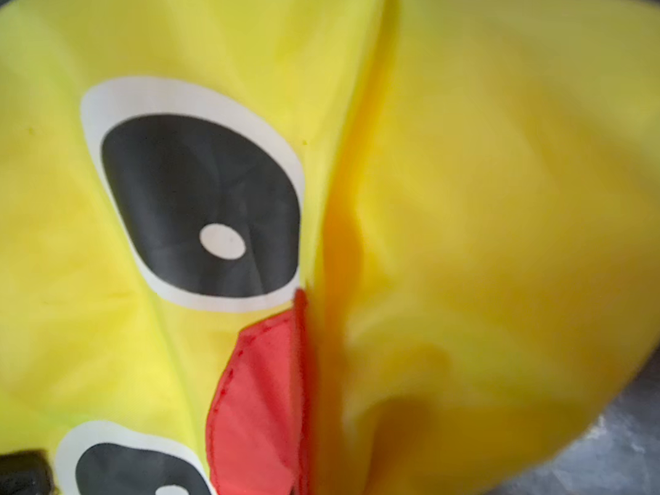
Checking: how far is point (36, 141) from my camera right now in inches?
Its depth is about 4.8 inches.

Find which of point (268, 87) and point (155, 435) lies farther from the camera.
My answer is point (155, 435).

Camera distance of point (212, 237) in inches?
Roughly 4.7 inches.

